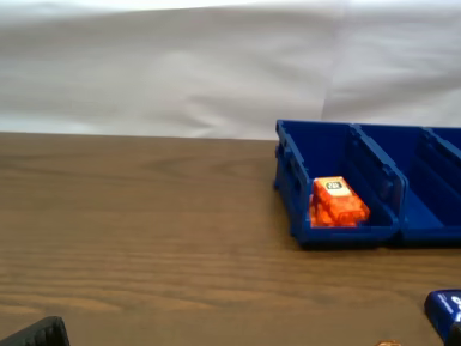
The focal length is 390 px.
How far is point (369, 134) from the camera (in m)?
0.50
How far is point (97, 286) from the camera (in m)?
0.33
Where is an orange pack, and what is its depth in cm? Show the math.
Position in the image: (334, 195)
Edges: (315, 178), (354, 224)
Size in pixels = √((354 - 315)² + (224 - 178)²) = 60 px
True size ≈ 6.7 cm
Depth = focal length × true size / size in pixels = 390 × 6.7 / 60 = 43.5 cm
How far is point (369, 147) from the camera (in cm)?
42.9
